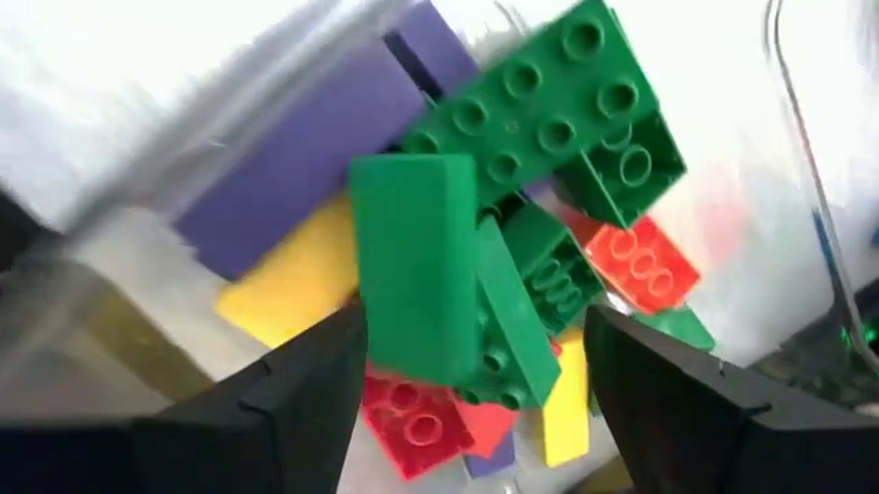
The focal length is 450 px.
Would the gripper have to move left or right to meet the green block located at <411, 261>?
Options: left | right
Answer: left
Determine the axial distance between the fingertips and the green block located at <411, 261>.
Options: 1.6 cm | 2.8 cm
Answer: 1.6 cm
